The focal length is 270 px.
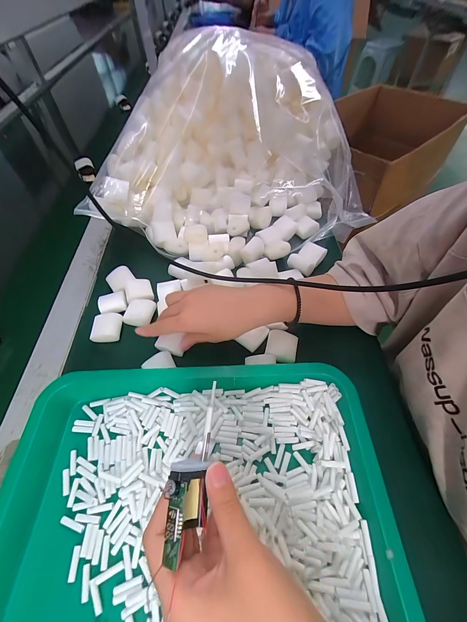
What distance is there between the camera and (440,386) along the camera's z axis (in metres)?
0.226

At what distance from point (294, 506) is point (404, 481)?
133 mm

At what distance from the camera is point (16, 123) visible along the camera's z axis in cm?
90.7

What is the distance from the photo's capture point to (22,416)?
30.3 cm

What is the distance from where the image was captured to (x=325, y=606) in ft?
0.651

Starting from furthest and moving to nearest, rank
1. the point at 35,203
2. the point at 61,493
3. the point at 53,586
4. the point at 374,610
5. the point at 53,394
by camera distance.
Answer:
the point at 35,203 → the point at 53,394 → the point at 61,493 → the point at 53,586 → the point at 374,610

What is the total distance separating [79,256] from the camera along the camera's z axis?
0.458 metres

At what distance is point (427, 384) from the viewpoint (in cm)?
23.6

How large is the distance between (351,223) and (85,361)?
43.7cm

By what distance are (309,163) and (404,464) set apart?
47.9cm

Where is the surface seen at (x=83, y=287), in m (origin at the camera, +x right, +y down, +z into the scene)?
(-0.229, -0.036, 0.412)

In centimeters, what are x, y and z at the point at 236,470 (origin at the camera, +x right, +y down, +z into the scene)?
(0.3, 15.2, 25.6)

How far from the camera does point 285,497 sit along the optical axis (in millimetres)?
239

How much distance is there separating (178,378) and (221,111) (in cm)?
48.6

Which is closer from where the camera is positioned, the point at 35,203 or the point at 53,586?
the point at 53,586

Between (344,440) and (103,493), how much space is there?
0.234 metres

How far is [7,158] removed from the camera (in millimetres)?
960

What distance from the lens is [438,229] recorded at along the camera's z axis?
22.2 cm

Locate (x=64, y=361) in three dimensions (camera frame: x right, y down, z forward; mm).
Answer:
(-215, 65, 341)

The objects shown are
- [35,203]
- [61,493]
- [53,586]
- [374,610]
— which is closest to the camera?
[374,610]

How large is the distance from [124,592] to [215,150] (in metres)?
0.610

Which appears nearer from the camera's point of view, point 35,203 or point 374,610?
point 374,610

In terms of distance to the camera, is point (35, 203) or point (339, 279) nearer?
point (339, 279)
